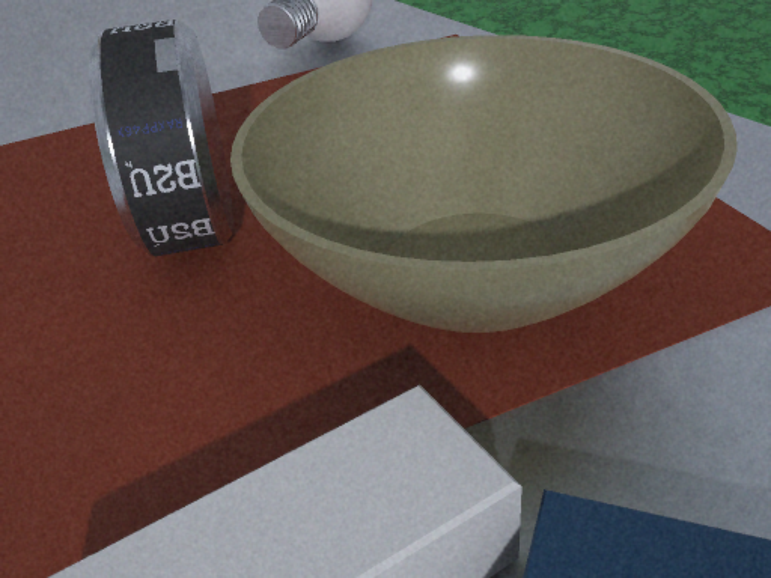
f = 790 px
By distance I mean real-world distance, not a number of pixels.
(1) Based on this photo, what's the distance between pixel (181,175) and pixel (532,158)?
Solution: 13.2 centimetres
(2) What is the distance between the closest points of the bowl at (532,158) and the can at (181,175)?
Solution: 1.3 centimetres
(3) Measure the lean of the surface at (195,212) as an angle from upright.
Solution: 12 degrees
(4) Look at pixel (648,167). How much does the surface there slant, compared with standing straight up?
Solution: 38 degrees
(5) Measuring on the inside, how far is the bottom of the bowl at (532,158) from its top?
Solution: 5.5 centimetres
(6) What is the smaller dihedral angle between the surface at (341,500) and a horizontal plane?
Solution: 0 degrees
